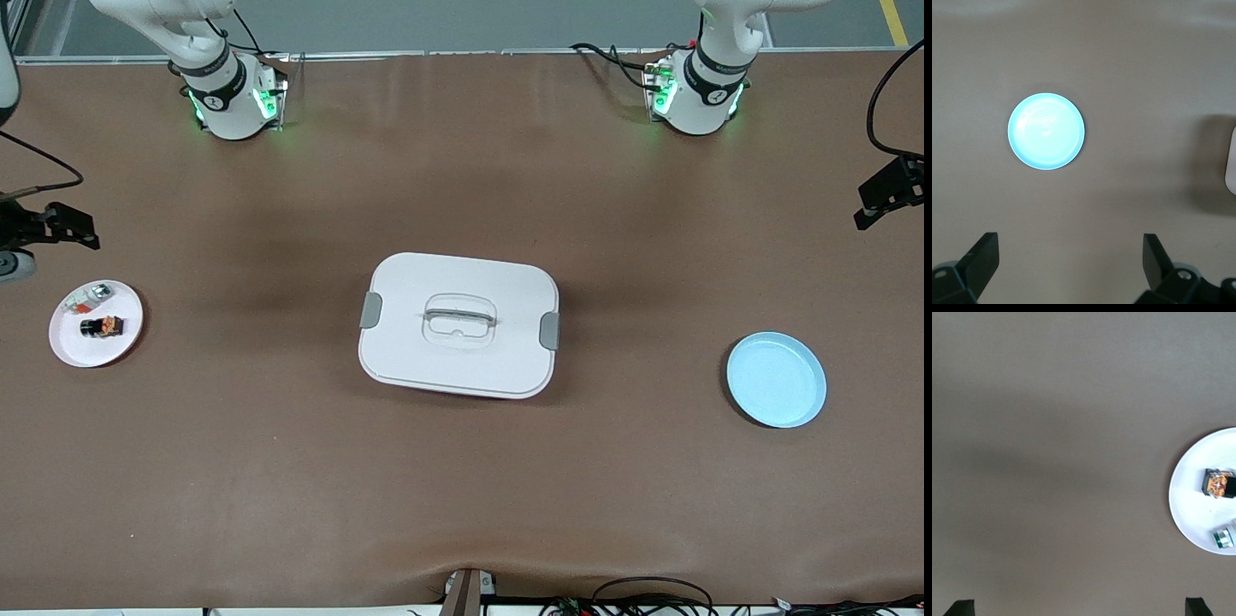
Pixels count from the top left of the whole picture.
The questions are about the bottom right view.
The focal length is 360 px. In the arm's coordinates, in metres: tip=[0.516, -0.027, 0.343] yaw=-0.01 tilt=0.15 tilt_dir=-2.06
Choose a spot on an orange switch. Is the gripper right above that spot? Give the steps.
Orange switch: at (1230, 484)
Where the gripper would land: (1110, 455)
Gap right in the picture ≈ 0.160 m
Gap up in the picture ≈ -0.033 m
Picture right, in the arm's axes = (cos(yaw), sin(yaw)) = (cos(-0.01), sin(-0.01)) = (1.000, -0.010)
Picture up, in the arm's axes = (-sin(yaw), cos(yaw)) = (0.010, 1.000)
Move = gap right · picture right + gap up · picture up = 0.160 · (1.000, -0.010) + (-0.033) · (0.010, 1.000) = (0.160, -0.035) m
New position = tip + move = (0.516, -0.027) + (0.160, -0.035) = (0.676, -0.062) m
Distance to move = √(0.160² + (-0.035)²) = 0.164 m
Lined up (within 0.02 m)? 0.164 ≥ 0.02, so no
